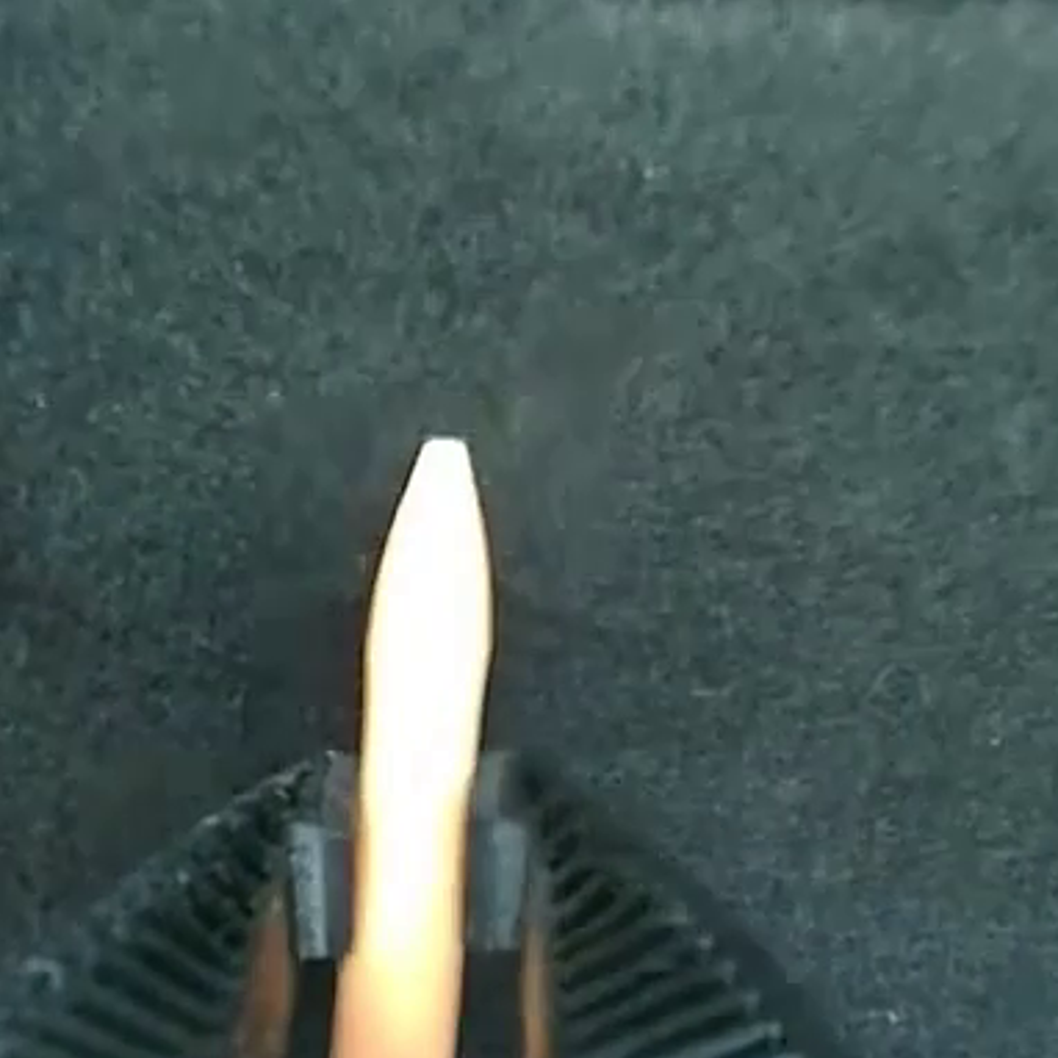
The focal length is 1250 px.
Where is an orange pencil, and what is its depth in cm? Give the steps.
Pixel: (419, 699)
Endpoints: (354, 857), (467, 866)
Span in pixels = sqrt((467 - 354)^2 + (866 - 857)^2) = 113 px
Physical span ≈ 1.2 cm
Depth = focal length * physical span / span in pixels = 1250 * 1.2 / 113 = 13.3 cm
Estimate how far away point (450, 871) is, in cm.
13.0
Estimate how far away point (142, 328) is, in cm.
13.3
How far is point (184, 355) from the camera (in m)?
0.13
